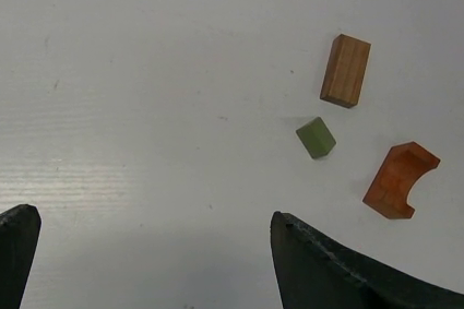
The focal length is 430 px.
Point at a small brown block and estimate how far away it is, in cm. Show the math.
Position in the image: (347, 63)
Opposite edges: (337, 104), (354, 38)
Size in pixels = sqrt((354 - 337)^2 + (104 - 38)^2) = 68 px
Real size: about 6.2 cm
Depth = focal length * real size / size in pixels = 430 * 6.2 / 68 = 39.2 cm
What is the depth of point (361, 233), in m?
0.373
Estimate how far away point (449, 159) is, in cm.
39.3
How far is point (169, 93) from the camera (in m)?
0.365
